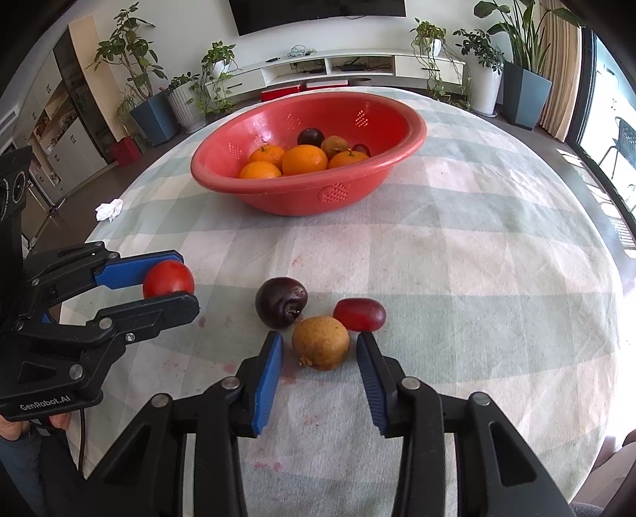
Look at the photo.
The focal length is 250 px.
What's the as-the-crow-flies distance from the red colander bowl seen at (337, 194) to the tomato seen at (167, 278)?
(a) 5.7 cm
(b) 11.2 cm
b
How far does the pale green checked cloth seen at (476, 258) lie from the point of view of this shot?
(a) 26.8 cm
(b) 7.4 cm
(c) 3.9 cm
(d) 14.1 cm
d
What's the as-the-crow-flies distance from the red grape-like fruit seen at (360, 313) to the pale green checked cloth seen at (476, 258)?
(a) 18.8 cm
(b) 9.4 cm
b
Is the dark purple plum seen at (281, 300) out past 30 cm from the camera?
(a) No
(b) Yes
a
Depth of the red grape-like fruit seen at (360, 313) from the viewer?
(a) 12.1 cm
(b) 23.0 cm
a
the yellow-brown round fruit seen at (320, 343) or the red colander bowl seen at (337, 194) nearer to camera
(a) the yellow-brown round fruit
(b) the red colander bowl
a
